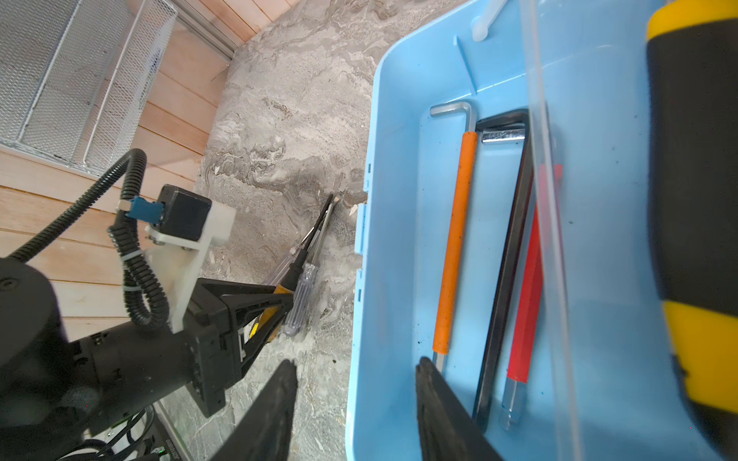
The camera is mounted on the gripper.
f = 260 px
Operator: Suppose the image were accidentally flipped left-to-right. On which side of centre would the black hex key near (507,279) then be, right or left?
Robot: left
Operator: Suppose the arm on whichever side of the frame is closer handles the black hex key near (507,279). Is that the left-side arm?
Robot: no
